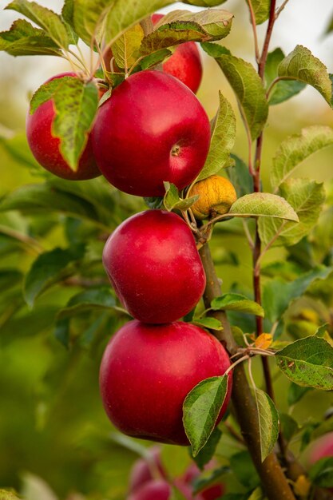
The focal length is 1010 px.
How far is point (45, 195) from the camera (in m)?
0.783
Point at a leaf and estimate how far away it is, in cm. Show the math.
Pixel: (246, 91)
Endpoints: (209, 44), (262, 129)
Size in the image = sqrt((262 - 209)^2 + (129 - 44)^2) = 100 px
True size ≈ 6.2 cm
Distance = focal length * true size / size in the image = 1010 * 6.2 / 100 = 62.6 cm
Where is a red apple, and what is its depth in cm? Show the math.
Pixel: (157, 376)
Endpoints: (111, 421), (204, 330)
Size in the image = sqrt((204 - 111)^2 + (421 - 330)^2) = 130 px
True size ≈ 7.5 cm
Distance = focal length * true size / size in the image = 1010 * 7.5 / 130 = 58.3 cm
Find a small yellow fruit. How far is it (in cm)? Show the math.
Pixel: (212, 196)
Endpoints: (192, 212), (231, 183)
Size in the image = sqrt((231 - 192)^2 + (212 - 183)^2) = 49 px
True size ≈ 2.8 cm
Distance = focal length * true size / size in the image = 1010 * 2.8 / 49 = 57.7 cm
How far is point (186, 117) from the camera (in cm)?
54.3
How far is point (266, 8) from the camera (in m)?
0.633
